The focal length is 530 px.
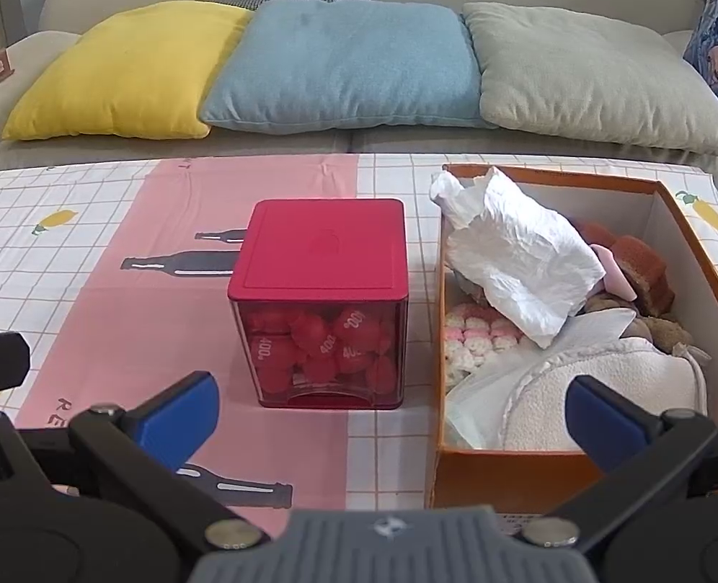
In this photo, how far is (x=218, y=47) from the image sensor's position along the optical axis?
86.3 cm

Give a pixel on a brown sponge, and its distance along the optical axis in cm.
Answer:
[644, 269], 40.3 cm

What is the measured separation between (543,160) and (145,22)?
31.02 inches

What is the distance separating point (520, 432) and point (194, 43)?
2.746ft

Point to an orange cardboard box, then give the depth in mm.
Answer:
(717,311), 344 mm

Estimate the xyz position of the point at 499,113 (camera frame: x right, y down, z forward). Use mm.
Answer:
(199, -253, 725)

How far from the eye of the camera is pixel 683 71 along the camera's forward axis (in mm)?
755

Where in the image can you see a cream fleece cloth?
(611, 377)

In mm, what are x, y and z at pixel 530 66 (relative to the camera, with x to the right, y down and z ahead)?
(256, -337, 737)

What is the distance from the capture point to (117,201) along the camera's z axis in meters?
0.68

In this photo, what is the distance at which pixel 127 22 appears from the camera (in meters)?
0.93

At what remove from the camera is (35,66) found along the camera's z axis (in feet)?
3.55

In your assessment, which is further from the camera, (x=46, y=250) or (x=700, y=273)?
(x=46, y=250)

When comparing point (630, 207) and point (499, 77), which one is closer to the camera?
point (630, 207)

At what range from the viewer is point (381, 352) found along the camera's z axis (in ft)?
1.28

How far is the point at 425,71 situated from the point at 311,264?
506 mm

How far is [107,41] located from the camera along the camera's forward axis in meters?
0.87

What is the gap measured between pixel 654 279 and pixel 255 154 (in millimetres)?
591

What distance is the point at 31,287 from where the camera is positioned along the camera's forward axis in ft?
1.80
